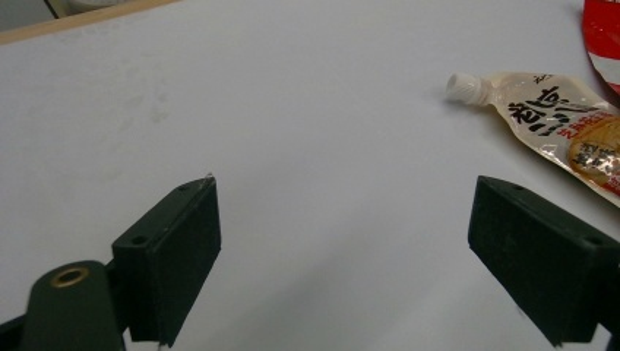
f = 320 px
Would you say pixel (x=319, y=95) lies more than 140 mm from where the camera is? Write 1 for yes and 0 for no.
1
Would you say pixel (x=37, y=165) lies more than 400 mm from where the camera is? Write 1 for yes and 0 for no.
0
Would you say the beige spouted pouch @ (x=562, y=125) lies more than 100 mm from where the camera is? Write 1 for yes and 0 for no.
1
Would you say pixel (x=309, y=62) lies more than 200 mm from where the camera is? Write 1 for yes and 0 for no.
1
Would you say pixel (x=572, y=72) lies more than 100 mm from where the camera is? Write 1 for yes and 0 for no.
1
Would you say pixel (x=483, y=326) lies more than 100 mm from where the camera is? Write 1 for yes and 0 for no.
1
